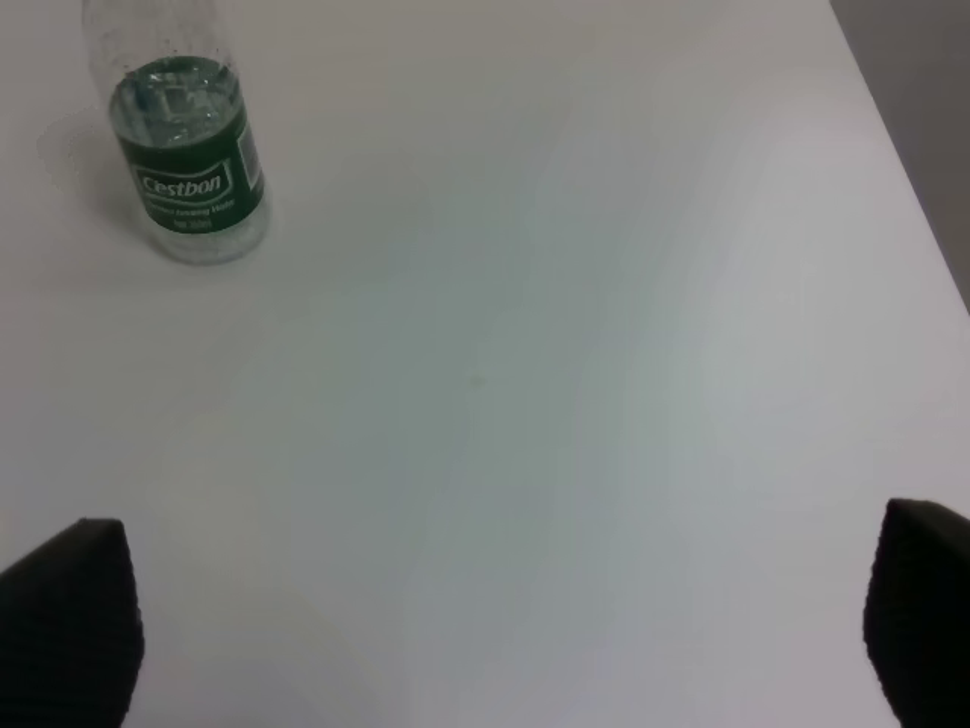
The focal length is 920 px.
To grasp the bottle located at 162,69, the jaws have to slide left.
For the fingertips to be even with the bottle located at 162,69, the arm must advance 282 mm.
